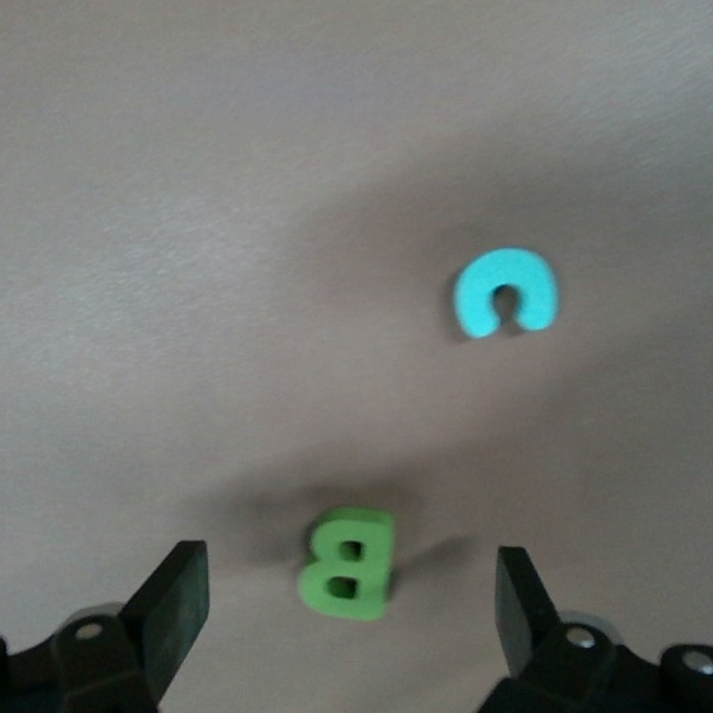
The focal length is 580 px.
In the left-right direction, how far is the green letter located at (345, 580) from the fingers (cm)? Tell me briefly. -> Looks like 0.3 cm to the left.
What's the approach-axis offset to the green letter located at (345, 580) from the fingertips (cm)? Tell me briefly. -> 1.0 cm forward.
